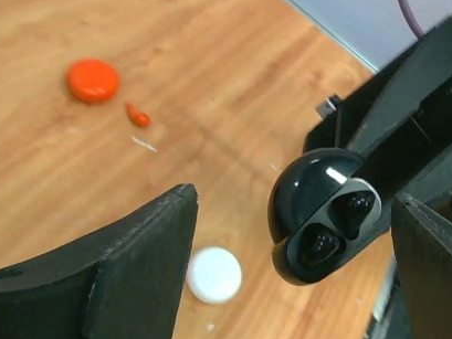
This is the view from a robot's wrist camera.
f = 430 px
- fingertips to the orange disc @ [92, 78] along approach axis: 234 millimetres
- lateral correction for the orange disc @ [92, 78]: left
